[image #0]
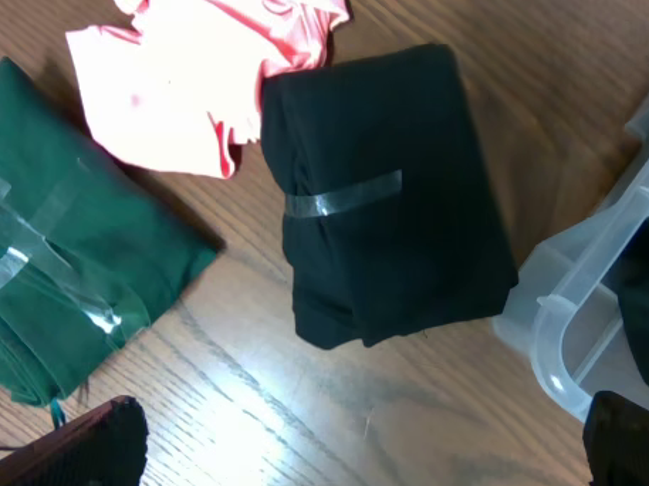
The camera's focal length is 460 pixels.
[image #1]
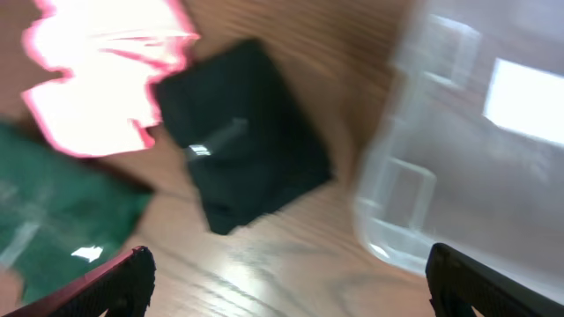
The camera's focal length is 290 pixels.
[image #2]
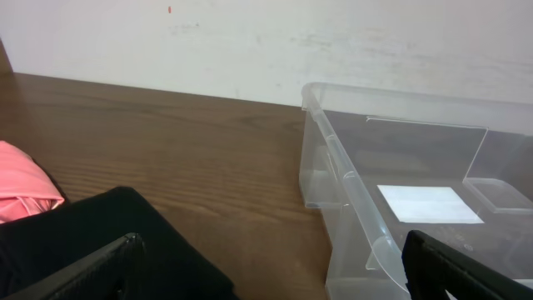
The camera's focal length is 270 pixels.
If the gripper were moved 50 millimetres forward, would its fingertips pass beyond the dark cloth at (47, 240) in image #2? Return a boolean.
False
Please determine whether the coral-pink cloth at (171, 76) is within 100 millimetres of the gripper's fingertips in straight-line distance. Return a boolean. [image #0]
False
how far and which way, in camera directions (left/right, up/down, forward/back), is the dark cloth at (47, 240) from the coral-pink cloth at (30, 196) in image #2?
Right: 65 millimetres, down: 24 millimetres and back: 59 millimetres.
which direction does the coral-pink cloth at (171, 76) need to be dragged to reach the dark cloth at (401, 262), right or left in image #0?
Right.
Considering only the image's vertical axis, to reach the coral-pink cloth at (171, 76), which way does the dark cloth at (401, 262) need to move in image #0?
Up.
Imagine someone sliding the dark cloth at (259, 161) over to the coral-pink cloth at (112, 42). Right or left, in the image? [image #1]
Left.
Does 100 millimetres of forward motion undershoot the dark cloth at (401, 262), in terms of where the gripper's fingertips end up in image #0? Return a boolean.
True
